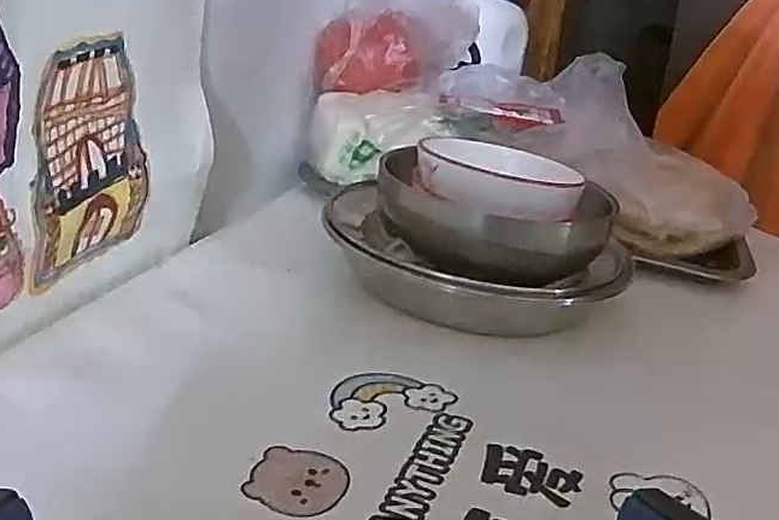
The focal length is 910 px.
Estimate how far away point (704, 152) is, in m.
0.924
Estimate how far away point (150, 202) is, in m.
0.430
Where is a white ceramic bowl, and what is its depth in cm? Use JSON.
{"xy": [485, 175], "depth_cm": 42.5}
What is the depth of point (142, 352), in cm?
36.9
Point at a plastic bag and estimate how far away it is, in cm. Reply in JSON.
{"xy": [673, 203], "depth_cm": 54.4}
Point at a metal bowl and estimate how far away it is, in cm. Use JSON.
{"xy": [466, 240], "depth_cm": 42.9}
